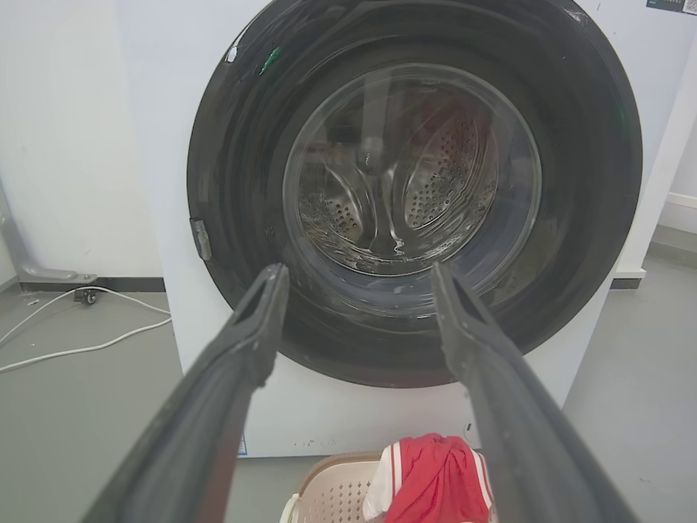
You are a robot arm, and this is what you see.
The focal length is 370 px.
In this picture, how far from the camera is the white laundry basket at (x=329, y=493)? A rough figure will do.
50 cm

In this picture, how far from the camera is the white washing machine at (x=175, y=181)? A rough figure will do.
41 cm

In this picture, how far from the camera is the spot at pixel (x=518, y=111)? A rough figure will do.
37 cm

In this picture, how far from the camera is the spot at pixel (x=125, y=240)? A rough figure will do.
107 cm

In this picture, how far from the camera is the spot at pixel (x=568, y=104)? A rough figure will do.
35 cm

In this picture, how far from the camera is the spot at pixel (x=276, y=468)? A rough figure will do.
64 cm

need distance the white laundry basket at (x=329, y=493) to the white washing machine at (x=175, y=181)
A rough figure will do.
45 cm

